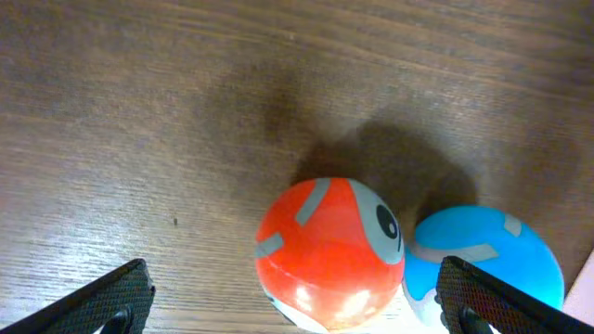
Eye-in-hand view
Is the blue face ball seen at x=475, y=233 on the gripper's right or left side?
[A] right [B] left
[A]
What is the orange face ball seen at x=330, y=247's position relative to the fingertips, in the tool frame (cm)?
right 1 cm, up 1 cm, forward 1 cm
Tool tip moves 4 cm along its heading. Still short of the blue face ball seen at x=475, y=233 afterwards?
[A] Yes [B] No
[B]
